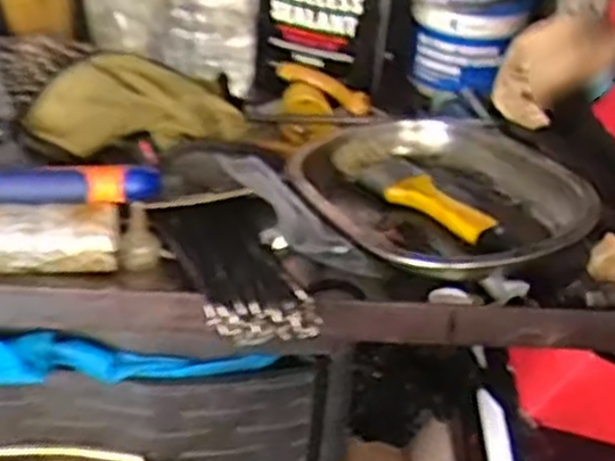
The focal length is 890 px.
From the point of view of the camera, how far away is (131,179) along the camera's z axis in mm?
512

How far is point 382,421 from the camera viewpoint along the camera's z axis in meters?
0.69

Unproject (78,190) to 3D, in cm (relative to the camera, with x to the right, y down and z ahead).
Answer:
(-12.9, -2.3, 50.4)

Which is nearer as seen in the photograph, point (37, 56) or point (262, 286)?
point (262, 286)

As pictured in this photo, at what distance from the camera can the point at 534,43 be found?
629 mm

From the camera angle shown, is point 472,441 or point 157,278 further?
point 472,441

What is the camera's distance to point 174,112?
0.59 meters

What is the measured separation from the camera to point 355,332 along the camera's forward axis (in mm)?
476

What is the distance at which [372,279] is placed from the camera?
20.35 inches

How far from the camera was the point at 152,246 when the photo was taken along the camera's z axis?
0.52 m

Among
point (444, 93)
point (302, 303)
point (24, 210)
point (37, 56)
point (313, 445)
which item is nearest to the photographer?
point (302, 303)

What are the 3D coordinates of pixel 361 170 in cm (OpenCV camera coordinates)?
(3.8, -4.2, 62.3)

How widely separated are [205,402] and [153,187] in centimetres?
12.9

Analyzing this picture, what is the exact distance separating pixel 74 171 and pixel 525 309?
264mm

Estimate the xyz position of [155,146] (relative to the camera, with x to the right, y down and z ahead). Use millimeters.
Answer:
(-100, -55, 584)

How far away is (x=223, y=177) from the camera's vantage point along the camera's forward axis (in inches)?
21.76

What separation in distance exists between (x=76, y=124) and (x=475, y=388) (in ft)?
1.25

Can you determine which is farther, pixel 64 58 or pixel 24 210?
pixel 64 58

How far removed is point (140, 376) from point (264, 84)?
1.095 ft

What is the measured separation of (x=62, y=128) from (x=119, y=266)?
125 millimetres

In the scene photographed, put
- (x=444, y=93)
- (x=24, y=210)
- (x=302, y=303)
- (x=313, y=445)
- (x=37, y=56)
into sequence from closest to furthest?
(x=302, y=303)
(x=24, y=210)
(x=313, y=445)
(x=37, y=56)
(x=444, y=93)

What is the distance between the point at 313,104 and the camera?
0.68 metres

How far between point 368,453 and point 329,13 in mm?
356
